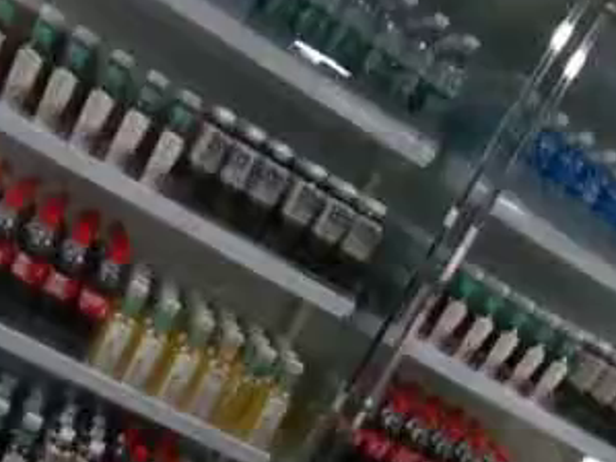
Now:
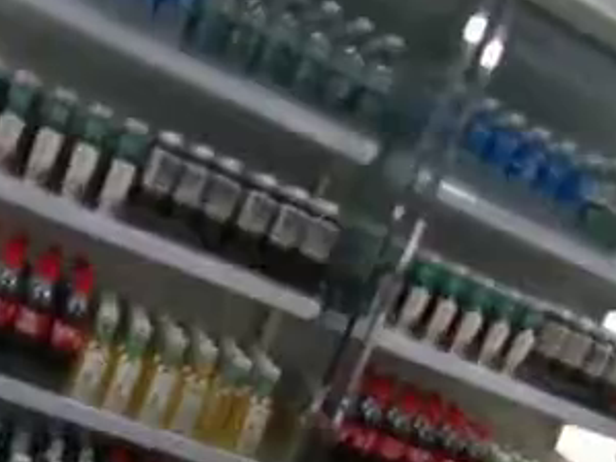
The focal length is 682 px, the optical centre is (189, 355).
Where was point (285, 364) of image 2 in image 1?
[309, 360]
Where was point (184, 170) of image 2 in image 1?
[234, 149]
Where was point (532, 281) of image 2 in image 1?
[574, 309]
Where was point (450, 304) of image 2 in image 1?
[487, 321]
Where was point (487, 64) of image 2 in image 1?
[565, 78]
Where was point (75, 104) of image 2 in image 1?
[131, 68]
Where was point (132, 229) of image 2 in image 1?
[175, 204]
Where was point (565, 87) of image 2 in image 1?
out of view
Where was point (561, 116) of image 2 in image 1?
out of view
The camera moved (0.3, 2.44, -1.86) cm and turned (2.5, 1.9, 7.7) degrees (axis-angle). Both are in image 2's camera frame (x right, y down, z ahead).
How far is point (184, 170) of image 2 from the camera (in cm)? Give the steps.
Match in image 1: (234, 149)
Lens distortion: small
Corrected for the turn = (234, 149) rotated by (-2.5, -1.9, -7.7) degrees = (185, 179)
Shift in y = 179 - 170 = 9 px, too small to triangulate
Depth ≈ 134.7 cm
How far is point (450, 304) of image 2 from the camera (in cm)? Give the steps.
Match in image 1: (487, 321)
Lens distortion: small
Corrected for the turn = (487, 321) rotated by (-2.5, -1.9, -7.7) degrees = (455, 313)
Shift in y = 313 - 304 = 9 px, too small to triangulate
Depth ≈ 150.3 cm
